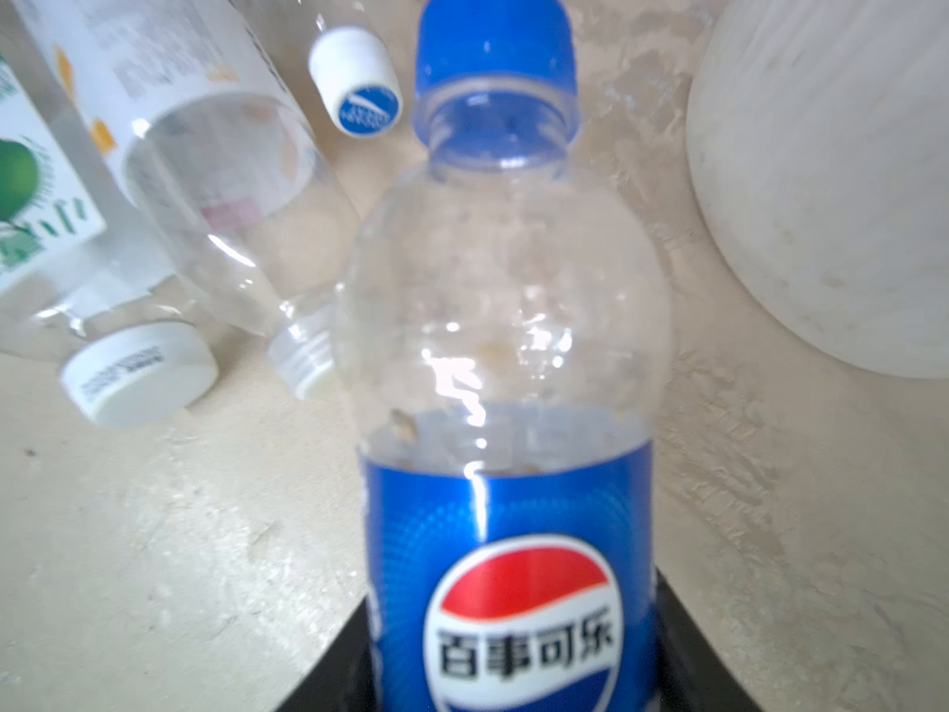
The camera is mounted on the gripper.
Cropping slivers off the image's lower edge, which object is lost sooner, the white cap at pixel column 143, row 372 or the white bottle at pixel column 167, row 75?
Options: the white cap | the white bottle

the white cap

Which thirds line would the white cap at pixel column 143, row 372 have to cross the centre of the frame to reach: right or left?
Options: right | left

right

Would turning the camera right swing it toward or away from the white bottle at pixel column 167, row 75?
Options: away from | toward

away from

